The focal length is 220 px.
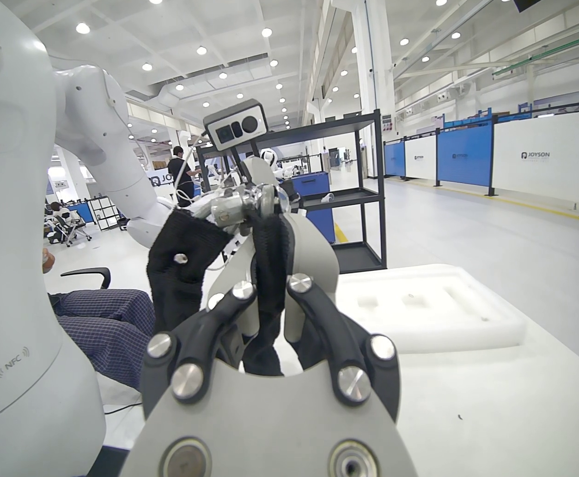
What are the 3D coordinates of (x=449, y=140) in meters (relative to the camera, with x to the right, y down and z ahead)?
(2.505, -1.537, 3.405)

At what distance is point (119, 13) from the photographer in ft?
10.01

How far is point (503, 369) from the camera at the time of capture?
0.32 metres

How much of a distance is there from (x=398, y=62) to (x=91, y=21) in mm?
6070

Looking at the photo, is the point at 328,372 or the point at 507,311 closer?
the point at 328,372

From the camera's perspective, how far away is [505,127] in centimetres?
251.2

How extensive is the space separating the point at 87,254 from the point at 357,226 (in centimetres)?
409.8

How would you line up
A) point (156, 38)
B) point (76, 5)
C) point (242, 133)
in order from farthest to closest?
point (156, 38) → point (76, 5) → point (242, 133)

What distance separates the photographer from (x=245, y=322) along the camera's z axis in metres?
0.09

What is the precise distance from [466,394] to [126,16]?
571.9cm

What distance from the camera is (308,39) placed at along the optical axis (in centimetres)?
463.0

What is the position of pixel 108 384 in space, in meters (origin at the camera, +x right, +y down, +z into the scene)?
(-0.748, 0.610, 0.846)

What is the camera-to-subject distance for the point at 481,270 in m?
1.47

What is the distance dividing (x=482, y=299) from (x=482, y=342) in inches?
3.72

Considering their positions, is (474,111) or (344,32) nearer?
(344,32)

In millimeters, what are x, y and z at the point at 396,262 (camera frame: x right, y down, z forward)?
(820, 192, 1744)

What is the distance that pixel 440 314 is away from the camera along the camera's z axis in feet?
1.32

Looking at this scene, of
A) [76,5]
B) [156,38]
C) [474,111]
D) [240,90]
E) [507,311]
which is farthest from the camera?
[240,90]

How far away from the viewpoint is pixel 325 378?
6.4cm

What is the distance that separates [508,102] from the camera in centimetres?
374.6

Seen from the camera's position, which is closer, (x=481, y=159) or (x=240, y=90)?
(x=481, y=159)

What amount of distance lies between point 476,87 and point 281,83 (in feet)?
15.19

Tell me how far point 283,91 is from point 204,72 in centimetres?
213.4
